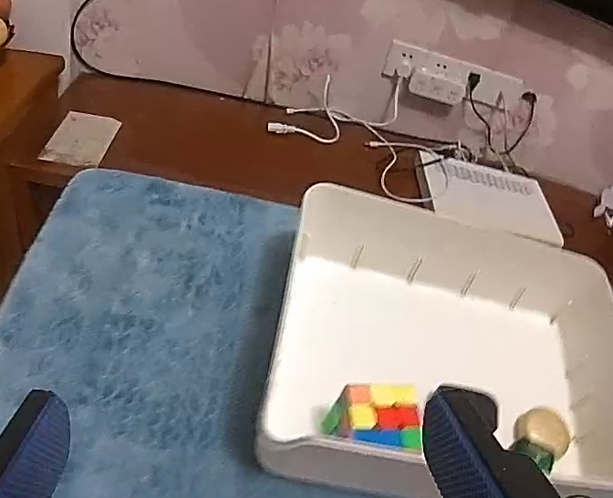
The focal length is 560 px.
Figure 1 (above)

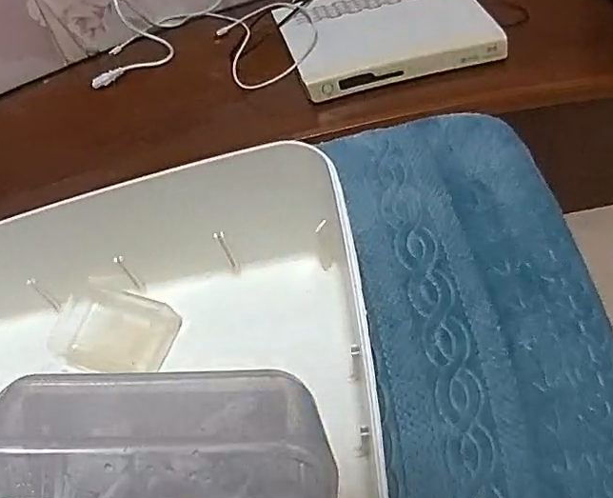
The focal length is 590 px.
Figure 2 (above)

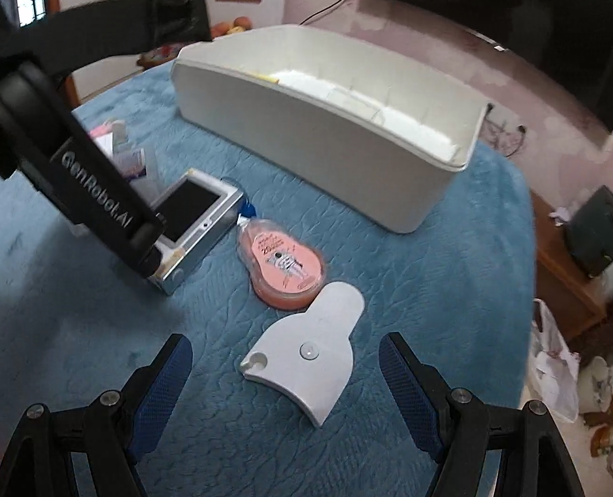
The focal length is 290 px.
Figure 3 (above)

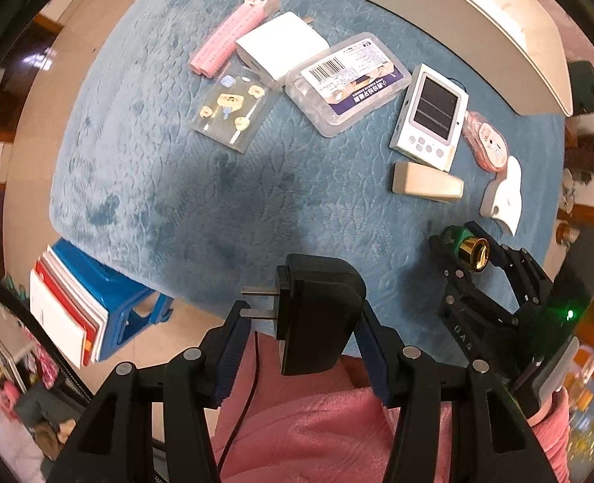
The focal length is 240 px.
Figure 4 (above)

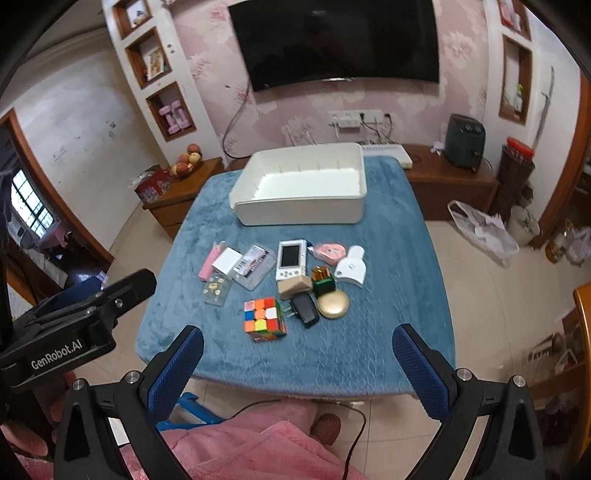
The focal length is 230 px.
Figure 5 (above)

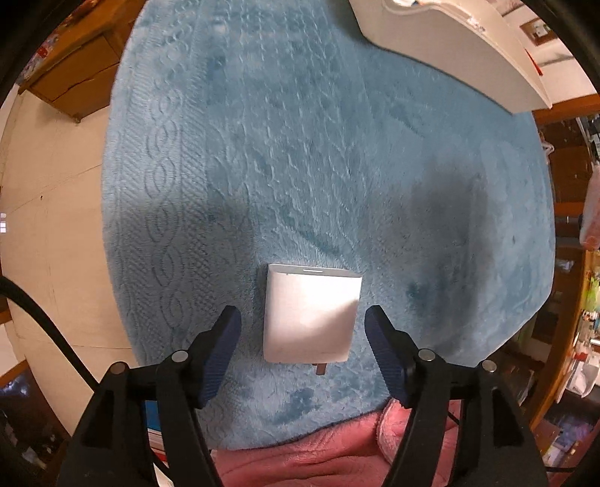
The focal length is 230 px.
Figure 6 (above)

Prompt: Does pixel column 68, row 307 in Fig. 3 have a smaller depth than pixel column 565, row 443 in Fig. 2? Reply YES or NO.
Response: YES

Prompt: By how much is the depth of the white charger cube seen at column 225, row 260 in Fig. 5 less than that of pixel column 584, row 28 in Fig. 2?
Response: 34.8 cm

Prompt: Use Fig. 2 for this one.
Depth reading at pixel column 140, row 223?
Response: approx. 28.0 cm

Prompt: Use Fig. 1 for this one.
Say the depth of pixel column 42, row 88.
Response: approx. 99.5 cm

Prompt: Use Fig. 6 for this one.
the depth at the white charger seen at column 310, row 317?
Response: approx. 11.6 cm

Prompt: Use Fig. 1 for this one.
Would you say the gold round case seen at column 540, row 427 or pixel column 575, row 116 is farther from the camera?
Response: pixel column 575, row 116

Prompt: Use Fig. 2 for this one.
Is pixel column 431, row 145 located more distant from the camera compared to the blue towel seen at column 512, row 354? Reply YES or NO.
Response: YES

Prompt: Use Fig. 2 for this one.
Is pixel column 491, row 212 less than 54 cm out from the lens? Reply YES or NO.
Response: YES

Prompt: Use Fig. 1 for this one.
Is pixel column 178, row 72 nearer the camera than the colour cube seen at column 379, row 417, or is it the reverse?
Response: the colour cube seen at column 379, row 417

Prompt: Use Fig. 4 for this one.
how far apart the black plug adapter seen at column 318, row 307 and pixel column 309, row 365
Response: approx. 4.2 cm

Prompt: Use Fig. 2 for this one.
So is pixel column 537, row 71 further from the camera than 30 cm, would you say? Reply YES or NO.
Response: YES

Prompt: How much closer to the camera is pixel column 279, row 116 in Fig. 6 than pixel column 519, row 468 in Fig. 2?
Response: 11.2 cm

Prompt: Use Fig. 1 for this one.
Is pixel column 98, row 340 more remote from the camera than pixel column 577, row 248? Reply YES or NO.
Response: NO

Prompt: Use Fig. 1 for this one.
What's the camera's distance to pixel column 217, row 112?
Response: approx. 122.0 cm

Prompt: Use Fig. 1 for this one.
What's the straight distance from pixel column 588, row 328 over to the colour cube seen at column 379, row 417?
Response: approx. 26.4 cm

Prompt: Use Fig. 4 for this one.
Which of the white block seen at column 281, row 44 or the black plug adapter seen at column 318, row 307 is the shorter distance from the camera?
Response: the black plug adapter

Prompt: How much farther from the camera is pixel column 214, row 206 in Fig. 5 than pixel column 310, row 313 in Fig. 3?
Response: 47.7 cm

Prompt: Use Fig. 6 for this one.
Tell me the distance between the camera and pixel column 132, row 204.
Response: approx. 12.6 cm

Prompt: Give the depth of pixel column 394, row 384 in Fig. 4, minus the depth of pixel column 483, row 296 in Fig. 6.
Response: -13.5 cm

